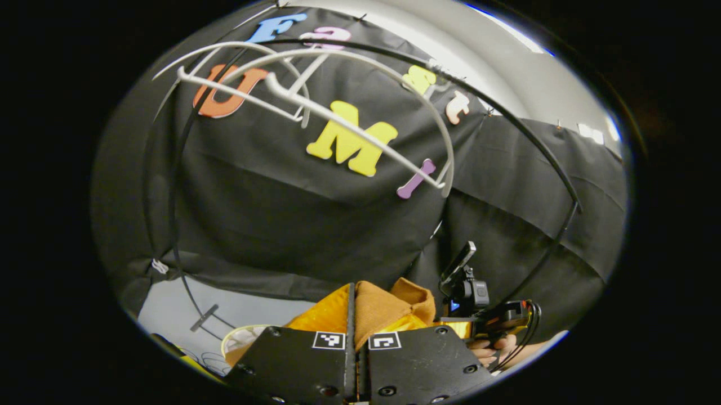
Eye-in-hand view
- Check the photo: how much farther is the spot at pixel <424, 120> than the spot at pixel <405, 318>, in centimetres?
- Relative to the camera, the spot at pixel <424, 120> is deeper than the spot at pixel <405, 318> by 65.7 centimeters.
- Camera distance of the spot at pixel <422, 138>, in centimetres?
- Relative to the camera, the spot at pixel <422, 138> sits at a depth of 76.7 centimeters.
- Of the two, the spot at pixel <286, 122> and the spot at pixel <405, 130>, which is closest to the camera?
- Of the spot at pixel <286, 122> and the spot at pixel <405, 130>, the one in front from the camera's view is the spot at pixel <286, 122>.
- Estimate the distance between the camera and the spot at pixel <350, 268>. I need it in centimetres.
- The distance between the camera and the spot at pixel <350, 268> comes out to 87.7 centimeters.
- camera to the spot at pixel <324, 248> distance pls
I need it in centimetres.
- From the lens, the spot at pixel <324, 248> is about 79.4 centimeters away.
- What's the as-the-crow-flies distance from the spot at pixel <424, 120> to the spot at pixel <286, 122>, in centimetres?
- The 3D distance between the spot at pixel <424, 120> and the spot at pixel <286, 122> comes to 61.5 centimeters.
